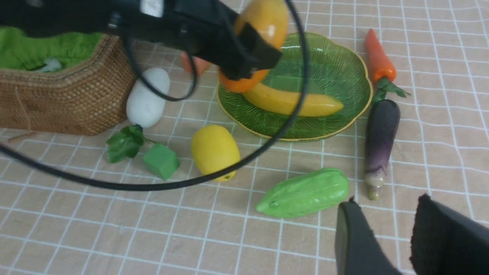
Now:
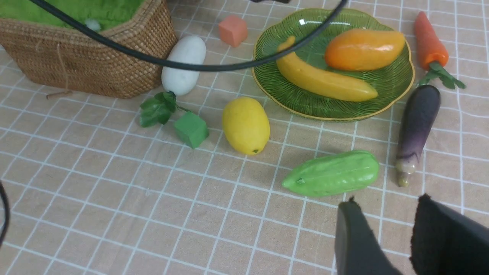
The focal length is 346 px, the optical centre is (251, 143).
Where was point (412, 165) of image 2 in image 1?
[380, 178]
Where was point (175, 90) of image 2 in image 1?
[141, 123]
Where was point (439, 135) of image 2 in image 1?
[403, 146]
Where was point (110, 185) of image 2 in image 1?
[81, 227]
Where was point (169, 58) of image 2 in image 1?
[133, 91]
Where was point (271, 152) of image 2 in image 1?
[243, 176]
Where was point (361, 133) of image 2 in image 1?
[328, 150]
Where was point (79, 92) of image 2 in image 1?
[43, 132]
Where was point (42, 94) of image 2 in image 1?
[4, 138]
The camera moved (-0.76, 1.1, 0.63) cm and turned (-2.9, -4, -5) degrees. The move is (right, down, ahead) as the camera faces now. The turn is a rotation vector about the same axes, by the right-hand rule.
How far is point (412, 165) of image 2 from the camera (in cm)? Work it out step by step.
Match in image 1: (380, 178)
Lens distortion: small
Corrected for the turn = (380, 178) rotated by (2.9, 4, 5) degrees = (405, 174)
Parallax in y = 174 − 165 = 9 px, too small to triangulate
Estimated depth ≈ 45.8 cm
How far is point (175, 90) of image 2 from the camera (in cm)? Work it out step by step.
Match in image 1: (141, 123)
Lens distortion: small
Corrected for the turn = (141, 123) rotated by (2.9, 4, 5) degrees = (169, 98)
Parallax in y = 98 − 90 = 8 px, too small to triangulate
Estimated depth ≈ 55.4 cm
